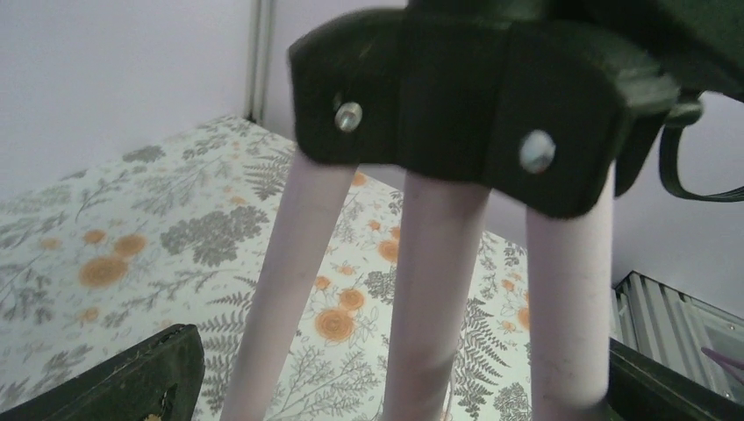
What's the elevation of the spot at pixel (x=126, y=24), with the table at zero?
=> 17.2 cm
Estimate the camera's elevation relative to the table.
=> 33.4 cm
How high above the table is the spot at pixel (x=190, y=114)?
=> 2.5 cm
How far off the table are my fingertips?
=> 25.3 cm
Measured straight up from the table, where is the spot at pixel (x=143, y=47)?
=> 14.2 cm
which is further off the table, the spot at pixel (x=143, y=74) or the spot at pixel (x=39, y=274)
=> The spot at pixel (x=143, y=74)
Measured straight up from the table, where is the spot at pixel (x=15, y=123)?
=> 8.4 cm
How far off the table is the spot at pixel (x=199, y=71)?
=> 9.4 cm
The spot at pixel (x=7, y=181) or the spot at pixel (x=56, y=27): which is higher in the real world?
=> The spot at pixel (x=56, y=27)
